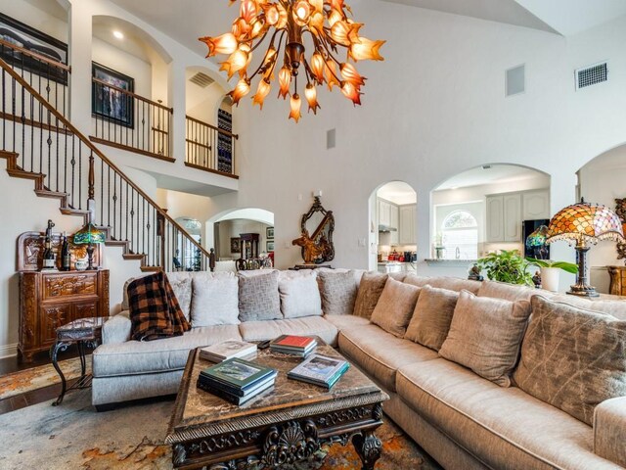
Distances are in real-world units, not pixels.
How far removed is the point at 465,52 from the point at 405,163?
5.31ft

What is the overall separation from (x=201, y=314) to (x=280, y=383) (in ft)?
4.98

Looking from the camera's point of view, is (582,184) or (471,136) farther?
(582,184)

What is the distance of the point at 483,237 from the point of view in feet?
23.7

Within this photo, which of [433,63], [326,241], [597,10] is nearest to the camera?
[597,10]

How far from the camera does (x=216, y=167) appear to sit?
7312mm

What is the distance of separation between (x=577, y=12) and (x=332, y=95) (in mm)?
3453

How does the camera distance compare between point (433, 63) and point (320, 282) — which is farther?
point (433, 63)

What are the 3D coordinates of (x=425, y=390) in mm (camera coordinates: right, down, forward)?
(583, 800, 1607)

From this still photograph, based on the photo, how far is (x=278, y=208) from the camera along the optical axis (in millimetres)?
6539

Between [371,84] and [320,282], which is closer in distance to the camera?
[320,282]

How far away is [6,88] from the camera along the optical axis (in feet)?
14.6

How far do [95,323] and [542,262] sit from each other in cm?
339

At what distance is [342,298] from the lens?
10.8 ft

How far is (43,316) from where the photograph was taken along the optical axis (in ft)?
10.8

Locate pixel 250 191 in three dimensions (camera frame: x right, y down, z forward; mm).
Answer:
(-1409, -987, 7062)

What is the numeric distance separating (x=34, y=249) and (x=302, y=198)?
4045 mm

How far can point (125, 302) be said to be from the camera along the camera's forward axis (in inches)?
108

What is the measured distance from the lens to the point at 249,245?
975cm

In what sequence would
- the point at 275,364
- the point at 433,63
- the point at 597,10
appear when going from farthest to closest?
1. the point at 433,63
2. the point at 597,10
3. the point at 275,364

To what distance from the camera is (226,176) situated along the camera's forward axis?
277 inches

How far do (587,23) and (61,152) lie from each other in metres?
6.92

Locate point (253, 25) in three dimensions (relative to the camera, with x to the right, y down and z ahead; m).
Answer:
(-0.43, -1.51, 2.25)
